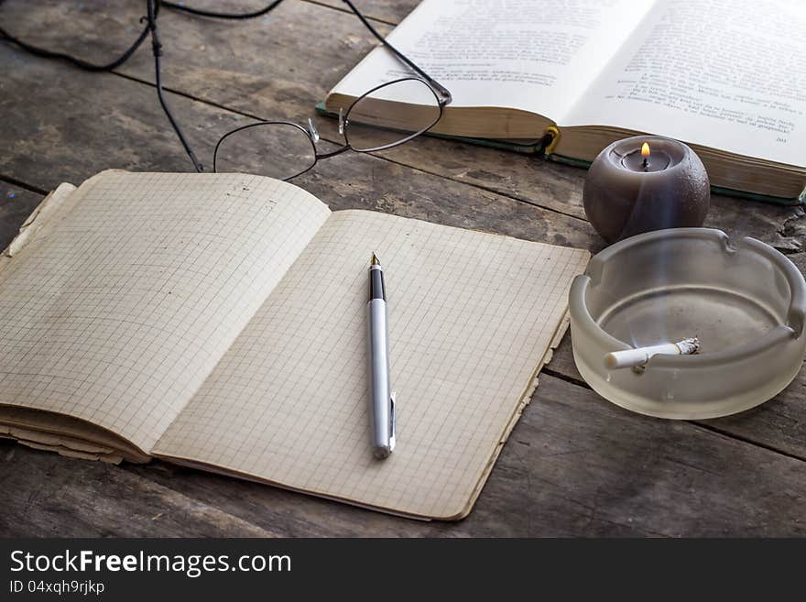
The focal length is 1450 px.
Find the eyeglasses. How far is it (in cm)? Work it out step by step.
Position in the image: (353, 126)
Endpoints: (212, 165), (441, 103)
Size in pixels = sqrt((441 - 212)**2 + (165 - 103)**2) = 237 px
Physical size ~ 14.1 cm
Distance = focal length * physical size / size in pixels = 1450 * 14.1 / 237 = 86.3 cm
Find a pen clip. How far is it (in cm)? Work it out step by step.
Position in the image: (392, 421)
Endpoints: (390, 451), (393, 391)
Size in pixels = sqrt((393 - 390)**2 + (451 - 391)**2) = 60 px
Physical size ~ 2.7 cm
Distance = focal length * physical size / size in pixels = 1450 * 2.7 / 60 = 65.3 cm
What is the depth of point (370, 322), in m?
0.703
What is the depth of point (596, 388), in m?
0.671
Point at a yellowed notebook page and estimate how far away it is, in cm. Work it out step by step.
Position in the image: (433, 365)
Endpoints: (158, 453), (587, 258)
Size in pixels = sqrt((587 - 158)**2 + (453 - 258)**2) = 471 px
Physical size ~ 22.4 cm
Distance = focal length * physical size / size in pixels = 1450 * 22.4 / 471 = 69.0 cm
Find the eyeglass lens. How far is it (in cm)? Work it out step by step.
Position in the image: (266, 151)
Endpoints: (215, 152), (315, 149)
Size in pixels = sqrt((315 - 215)**2 + (152 - 149)**2) = 100 px
Physical size ~ 6.0 cm
Distance = focal length * physical size / size in pixels = 1450 * 6.0 / 100 = 87.0 cm
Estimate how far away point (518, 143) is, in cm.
83.7
